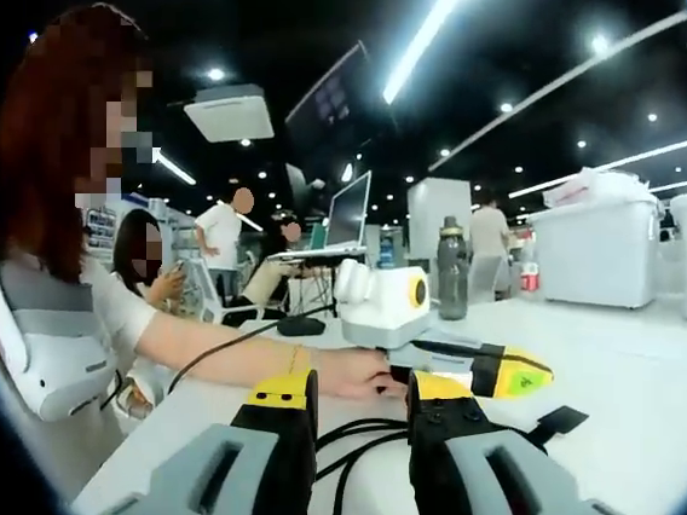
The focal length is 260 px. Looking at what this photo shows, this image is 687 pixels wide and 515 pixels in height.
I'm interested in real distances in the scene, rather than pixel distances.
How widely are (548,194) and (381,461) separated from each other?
88.4 cm

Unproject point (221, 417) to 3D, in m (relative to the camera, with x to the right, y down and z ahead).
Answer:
(-0.117, 0.149, 0.185)

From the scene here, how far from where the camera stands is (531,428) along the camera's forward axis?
0.130m

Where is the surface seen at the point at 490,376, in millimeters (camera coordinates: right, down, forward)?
(101, 86, 145)

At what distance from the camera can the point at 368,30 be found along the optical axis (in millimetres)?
1610

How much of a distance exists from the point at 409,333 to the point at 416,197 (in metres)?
5.130

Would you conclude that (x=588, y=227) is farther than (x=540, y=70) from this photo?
No

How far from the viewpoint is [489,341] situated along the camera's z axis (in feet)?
1.212

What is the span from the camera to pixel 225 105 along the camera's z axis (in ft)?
7.501

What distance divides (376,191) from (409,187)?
0.732 m

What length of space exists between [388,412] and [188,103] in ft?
10.882

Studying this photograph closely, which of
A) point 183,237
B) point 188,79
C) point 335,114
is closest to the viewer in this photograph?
point 335,114

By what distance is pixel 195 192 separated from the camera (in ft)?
15.733

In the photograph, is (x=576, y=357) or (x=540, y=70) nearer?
(x=576, y=357)

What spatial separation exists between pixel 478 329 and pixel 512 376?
1.164ft

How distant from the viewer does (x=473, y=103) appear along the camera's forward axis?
2.511 meters

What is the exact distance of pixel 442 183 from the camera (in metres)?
4.730

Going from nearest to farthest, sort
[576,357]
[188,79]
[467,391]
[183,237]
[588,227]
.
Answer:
[467,391] < [576,357] < [588,227] < [188,79] < [183,237]

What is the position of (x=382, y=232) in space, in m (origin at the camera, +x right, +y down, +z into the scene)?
(0.865, -0.547, 5.583)

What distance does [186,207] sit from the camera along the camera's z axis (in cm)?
476.3

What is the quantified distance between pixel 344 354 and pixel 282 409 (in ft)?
0.569

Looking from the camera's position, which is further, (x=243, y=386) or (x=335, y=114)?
(x=335, y=114)

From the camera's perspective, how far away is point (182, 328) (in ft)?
0.881
